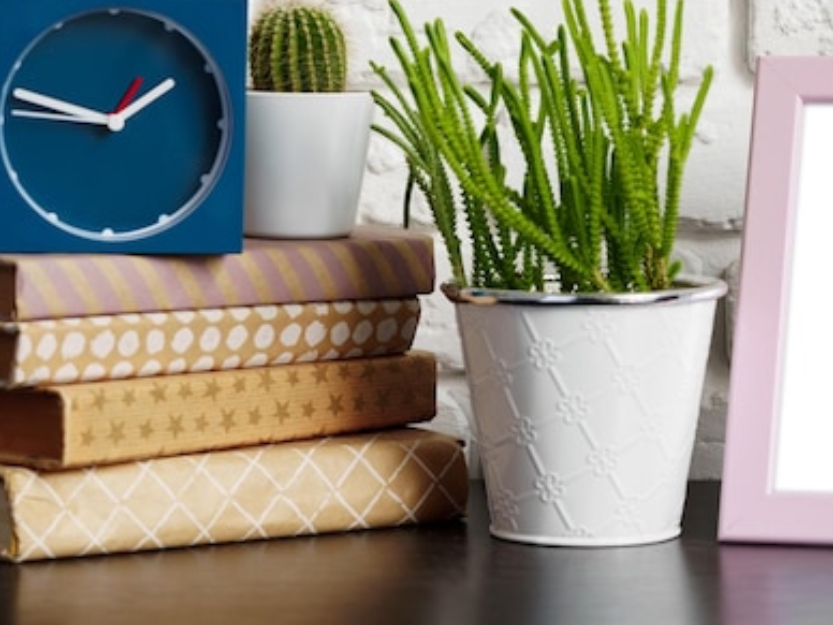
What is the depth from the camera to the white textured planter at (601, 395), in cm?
154.0
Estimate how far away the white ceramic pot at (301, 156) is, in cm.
158.0
